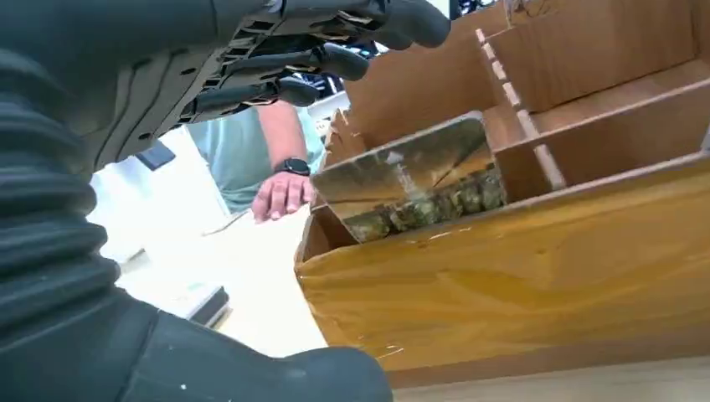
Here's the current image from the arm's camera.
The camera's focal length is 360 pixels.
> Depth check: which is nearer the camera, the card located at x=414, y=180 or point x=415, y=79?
The card located at x=414, y=180.
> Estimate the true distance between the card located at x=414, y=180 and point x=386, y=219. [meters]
Approx. 0.020 m.
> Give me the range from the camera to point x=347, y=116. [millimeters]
Approx. 252 mm.
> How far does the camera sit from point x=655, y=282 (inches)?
Approx. 4.3 in.
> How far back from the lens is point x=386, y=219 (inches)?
Approx. 4.8 in.
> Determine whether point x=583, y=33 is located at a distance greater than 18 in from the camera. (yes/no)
No.
